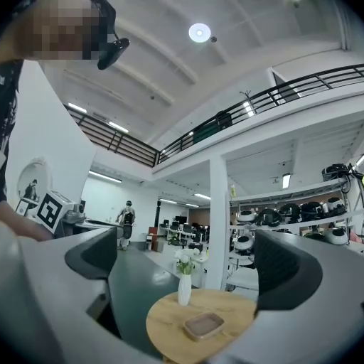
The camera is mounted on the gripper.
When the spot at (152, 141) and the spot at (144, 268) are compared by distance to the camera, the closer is the spot at (144, 268).
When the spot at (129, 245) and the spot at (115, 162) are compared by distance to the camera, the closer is the spot at (115, 162).
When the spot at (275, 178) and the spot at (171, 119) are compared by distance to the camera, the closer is the spot at (275, 178).
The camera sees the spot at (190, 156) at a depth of 2.50 metres.
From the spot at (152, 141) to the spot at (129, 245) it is 4.99 metres.
